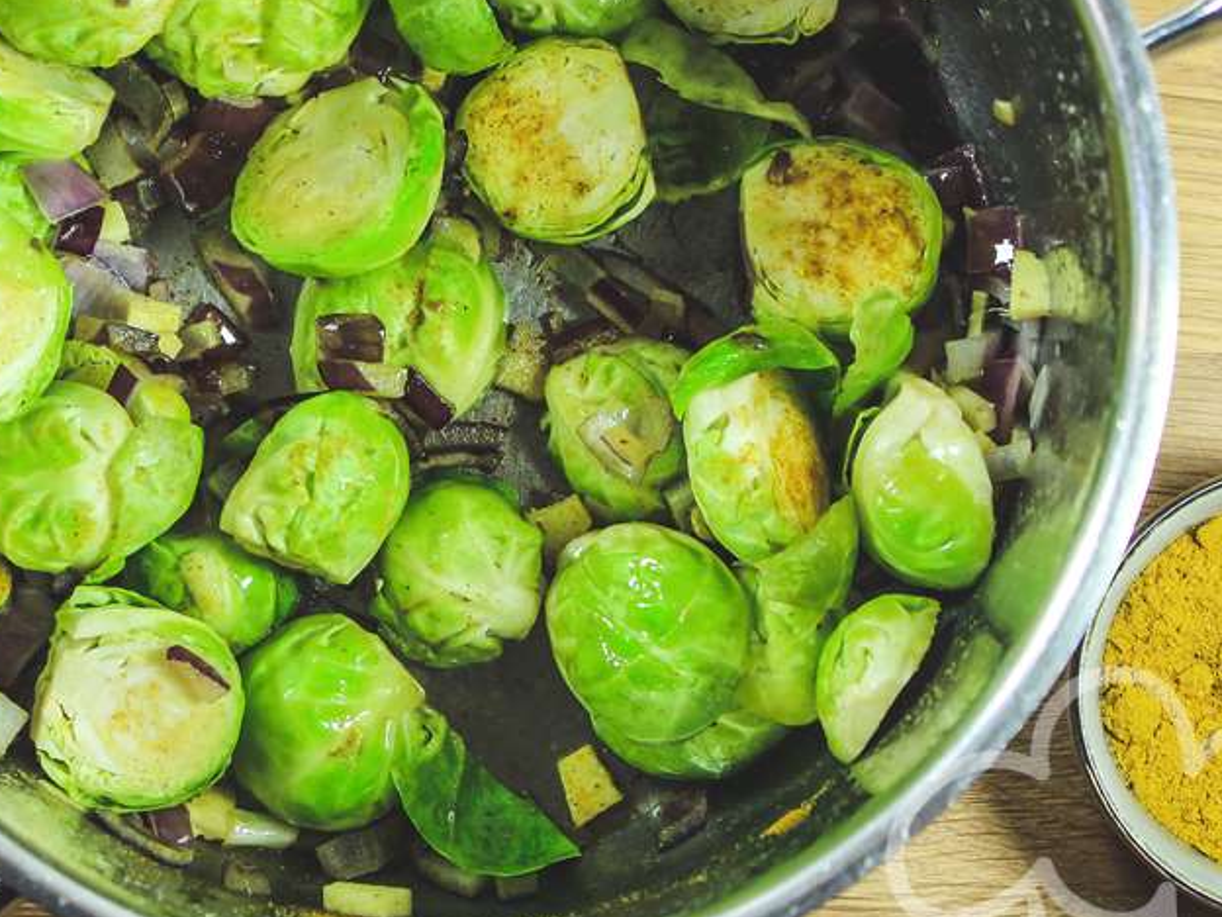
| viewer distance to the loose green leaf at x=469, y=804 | 46.6cm |
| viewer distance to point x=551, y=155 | 46.9cm |
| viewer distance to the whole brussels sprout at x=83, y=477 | 45.5cm |
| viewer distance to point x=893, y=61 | 49.2cm |
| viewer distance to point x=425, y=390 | 47.8cm |
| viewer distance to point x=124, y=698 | 44.5cm |
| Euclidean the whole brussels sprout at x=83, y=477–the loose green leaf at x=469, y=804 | 8.6cm |
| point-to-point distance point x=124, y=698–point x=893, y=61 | 17.5cm |
